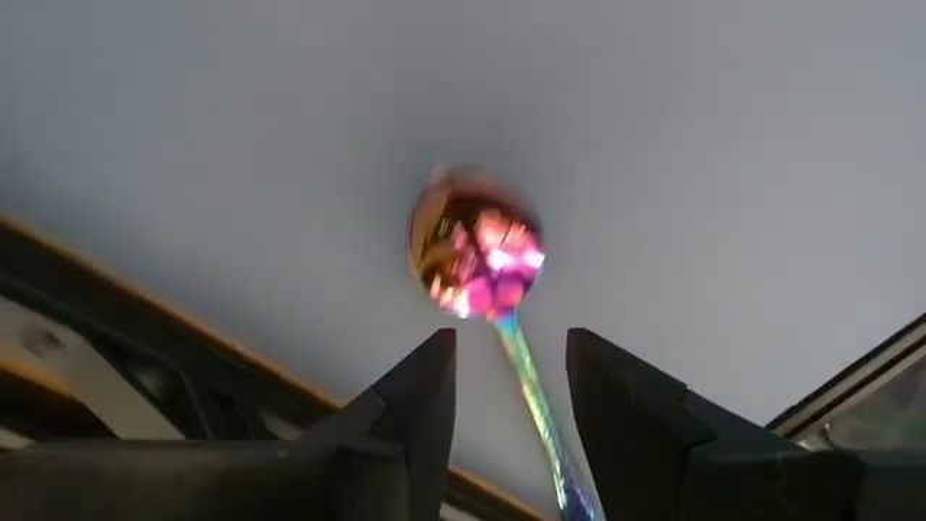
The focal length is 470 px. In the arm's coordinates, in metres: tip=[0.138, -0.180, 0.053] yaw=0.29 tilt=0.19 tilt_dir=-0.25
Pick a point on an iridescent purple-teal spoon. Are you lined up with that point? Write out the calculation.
Iridescent purple-teal spoon: pixel (485, 275)
Going straight down, the gripper lands at: (470, 249)
Gap right in the image ≈ 0.005 m
Gap up in the image ≈ -0.011 m
Image right, in the arm's axes = (cos(yaw), sin(yaw)) = (cos(0.29), sin(0.29)) = (0.958, 0.286)
Image up, in the arm's axes = (-sin(yaw), cos(yaw)) = (-0.286, 0.958)
Move = gap right · image right + gap up · image up = 0.005 · (0.958, 0.286) + (-0.011) · (-0.286, 0.958) = (0.008, -0.009) m
Target = tip + move = (0.138, -0.180) + (0.008, -0.009) = (0.146, -0.189) m
Length of the move = √(0.008² + (-0.009)²) = 0.012 m
Lined up (within 0.02 m)? 0.012 < 0.02, so yes
